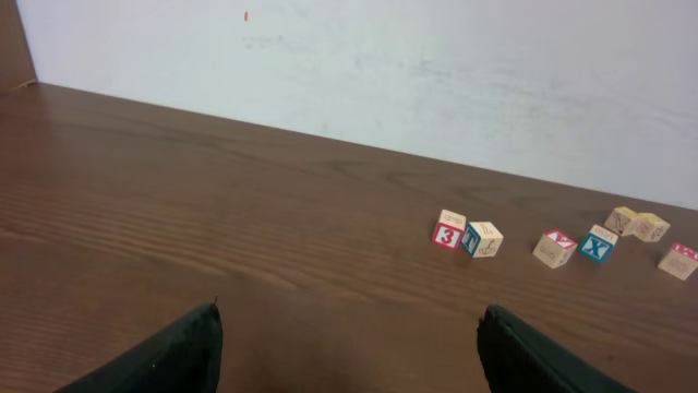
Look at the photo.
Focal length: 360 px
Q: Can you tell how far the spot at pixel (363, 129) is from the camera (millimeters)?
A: 602 mm
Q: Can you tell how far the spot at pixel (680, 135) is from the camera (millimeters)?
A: 573 mm
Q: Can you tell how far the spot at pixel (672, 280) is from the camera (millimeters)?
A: 432 mm
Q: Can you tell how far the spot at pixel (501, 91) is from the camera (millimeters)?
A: 555 mm
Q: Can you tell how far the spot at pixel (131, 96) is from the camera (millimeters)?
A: 602 mm
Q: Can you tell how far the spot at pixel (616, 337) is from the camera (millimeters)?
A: 334 mm
